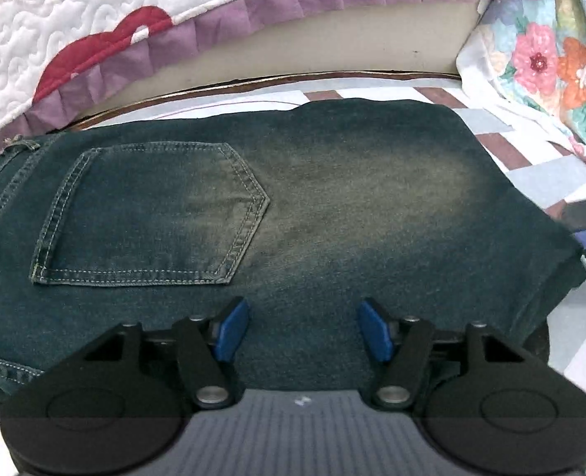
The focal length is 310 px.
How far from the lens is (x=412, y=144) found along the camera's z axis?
0.243 metres

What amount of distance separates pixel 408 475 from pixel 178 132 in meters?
0.258

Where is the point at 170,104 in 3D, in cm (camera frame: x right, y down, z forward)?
(-14.7, -15.9, 33.1)

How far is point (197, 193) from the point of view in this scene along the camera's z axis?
0.652 ft

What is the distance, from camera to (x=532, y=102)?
0.439 m

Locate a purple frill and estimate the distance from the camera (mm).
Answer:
(108,79), 287 mm

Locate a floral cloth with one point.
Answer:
(553, 60)

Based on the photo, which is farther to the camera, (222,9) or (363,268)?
(222,9)

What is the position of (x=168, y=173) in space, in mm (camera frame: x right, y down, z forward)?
(-87, -45, 205)

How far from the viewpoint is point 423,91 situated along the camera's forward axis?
0.409 m

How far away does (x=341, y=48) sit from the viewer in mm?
381

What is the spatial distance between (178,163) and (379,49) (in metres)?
0.365

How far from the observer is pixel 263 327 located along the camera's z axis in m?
0.148

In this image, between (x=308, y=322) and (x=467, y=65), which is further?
(x=467, y=65)

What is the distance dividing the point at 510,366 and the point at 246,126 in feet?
0.789

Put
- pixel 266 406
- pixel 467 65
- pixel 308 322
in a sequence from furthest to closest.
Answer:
pixel 467 65 → pixel 308 322 → pixel 266 406

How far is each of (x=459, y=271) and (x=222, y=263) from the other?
140 millimetres

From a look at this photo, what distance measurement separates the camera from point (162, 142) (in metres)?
0.222

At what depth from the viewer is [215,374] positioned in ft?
0.232
